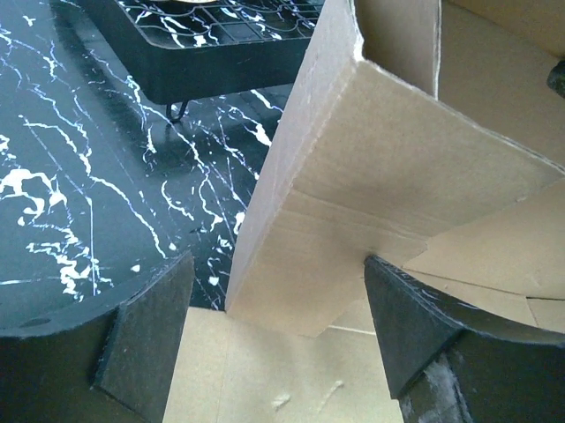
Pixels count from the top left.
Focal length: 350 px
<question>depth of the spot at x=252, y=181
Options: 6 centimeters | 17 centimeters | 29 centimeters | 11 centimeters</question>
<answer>29 centimeters</answer>
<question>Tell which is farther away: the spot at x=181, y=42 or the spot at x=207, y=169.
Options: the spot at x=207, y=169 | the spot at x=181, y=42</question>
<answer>the spot at x=181, y=42</answer>
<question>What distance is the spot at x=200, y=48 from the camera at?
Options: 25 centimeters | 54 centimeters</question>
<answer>25 centimeters</answer>
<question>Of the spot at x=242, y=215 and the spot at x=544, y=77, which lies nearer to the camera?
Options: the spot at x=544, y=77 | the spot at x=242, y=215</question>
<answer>the spot at x=544, y=77</answer>
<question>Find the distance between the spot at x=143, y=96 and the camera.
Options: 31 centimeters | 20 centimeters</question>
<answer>31 centimeters</answer>
